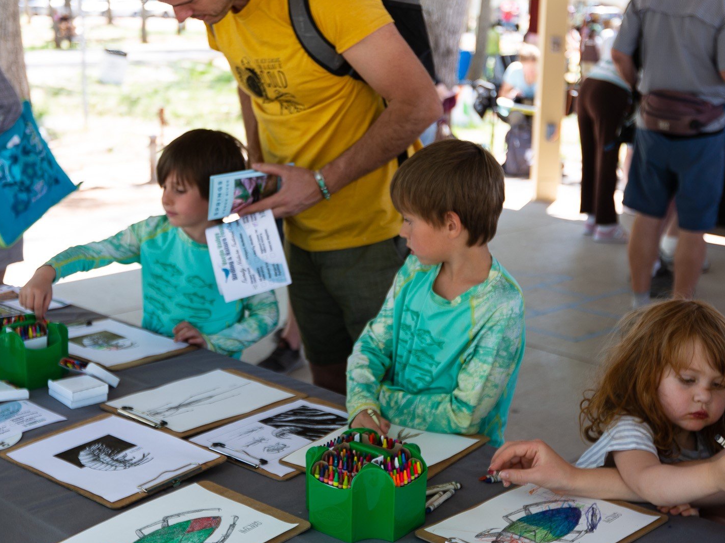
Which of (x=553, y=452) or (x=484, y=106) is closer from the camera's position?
(x=553, y=452)

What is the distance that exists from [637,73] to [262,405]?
3.95 metres

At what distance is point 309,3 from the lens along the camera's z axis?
2361mm

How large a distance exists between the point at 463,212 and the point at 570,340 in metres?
3.00

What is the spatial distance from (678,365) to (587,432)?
0.25 m

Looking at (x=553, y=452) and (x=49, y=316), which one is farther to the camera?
(x=49, y=316)

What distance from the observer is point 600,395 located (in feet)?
6.02

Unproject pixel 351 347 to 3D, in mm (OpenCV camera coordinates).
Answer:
(-33, 222, 2828)

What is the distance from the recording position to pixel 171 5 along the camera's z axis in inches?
90.0

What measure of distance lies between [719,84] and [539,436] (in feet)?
6.92

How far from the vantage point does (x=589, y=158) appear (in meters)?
6.98

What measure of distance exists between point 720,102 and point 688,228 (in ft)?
2.06

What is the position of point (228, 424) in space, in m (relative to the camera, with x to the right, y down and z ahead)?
(-0.27, 0.31, 1.95)

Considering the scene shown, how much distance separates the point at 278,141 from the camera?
2.61 m

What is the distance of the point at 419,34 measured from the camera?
262cm

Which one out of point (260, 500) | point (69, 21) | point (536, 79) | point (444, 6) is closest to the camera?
point (260, 500)

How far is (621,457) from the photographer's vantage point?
1.68m

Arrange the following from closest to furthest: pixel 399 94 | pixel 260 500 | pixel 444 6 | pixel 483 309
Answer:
1. pixel 260 500
2. pixel 483 309
3. pixel 399 94
4. pixel 444 6

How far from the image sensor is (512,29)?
18.4 meters

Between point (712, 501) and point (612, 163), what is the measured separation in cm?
523

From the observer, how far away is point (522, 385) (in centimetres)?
424

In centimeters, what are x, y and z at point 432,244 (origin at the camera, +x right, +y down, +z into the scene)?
(14, -6, 200)

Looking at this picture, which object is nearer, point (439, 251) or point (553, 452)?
point (553, 452)
